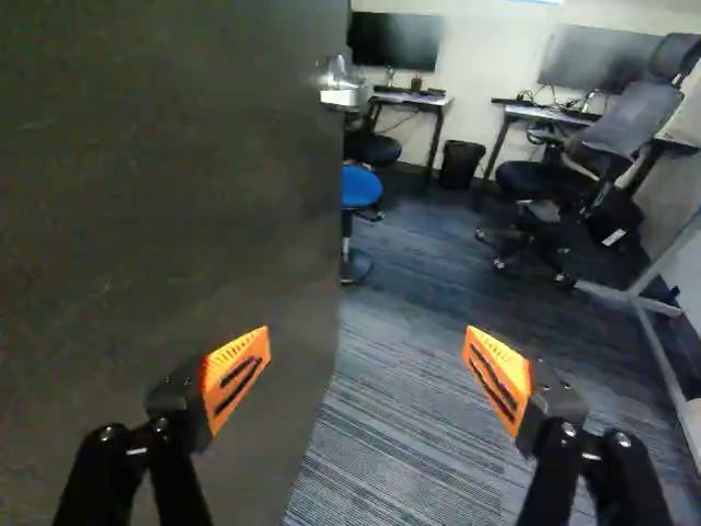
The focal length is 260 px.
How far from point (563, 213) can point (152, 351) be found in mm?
1877

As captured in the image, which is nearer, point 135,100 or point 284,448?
point 135,100

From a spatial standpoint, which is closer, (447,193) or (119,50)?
(119,50)

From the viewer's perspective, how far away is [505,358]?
0.141 meters

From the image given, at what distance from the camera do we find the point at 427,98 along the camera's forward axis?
7.026 ft

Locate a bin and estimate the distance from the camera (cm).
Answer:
(460, 163), 248.0 cm

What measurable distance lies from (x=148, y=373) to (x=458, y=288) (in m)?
1.540

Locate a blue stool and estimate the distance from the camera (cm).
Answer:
[360, 190], 120.8 cm

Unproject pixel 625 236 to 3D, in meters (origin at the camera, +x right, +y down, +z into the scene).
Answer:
(1.986, -0.282, 1.908)

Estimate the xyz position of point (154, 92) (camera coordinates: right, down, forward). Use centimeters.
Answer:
(-12.4, -11.0, 15.6)

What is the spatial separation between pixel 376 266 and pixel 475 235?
0.895 meters

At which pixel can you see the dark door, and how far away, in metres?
(165, 209), 0.182 metres

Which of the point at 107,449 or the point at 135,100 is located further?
the point at 135,100

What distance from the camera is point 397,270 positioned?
1642 millimetres

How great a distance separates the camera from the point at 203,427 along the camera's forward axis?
117 millimetres

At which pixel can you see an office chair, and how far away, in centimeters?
(613, 132), 133.6 centimeters

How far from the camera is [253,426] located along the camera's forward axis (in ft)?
1.353

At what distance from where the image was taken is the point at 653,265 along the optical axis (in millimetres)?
1302

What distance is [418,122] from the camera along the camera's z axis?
2600mm

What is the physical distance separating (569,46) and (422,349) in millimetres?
2401

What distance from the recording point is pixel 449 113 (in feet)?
8.057
